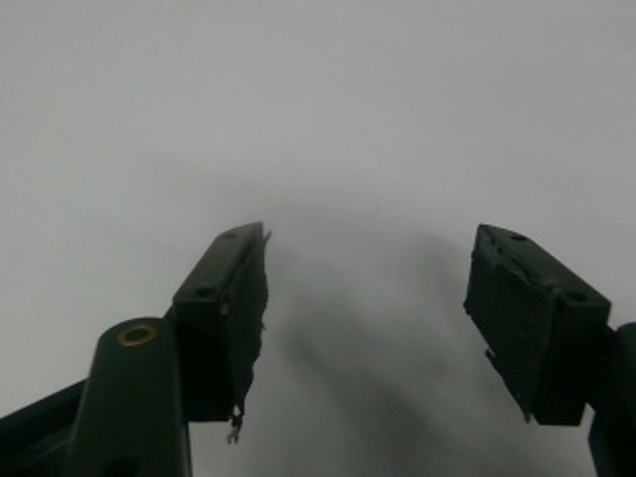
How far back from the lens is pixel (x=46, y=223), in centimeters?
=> 13.9 cm
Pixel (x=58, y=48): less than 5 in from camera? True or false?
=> False
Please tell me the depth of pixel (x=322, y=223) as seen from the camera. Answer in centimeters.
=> 13.6 cm
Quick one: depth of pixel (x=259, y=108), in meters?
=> 0.162 m
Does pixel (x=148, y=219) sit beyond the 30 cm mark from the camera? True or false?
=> False
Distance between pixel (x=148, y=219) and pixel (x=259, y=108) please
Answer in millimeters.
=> 58 mm
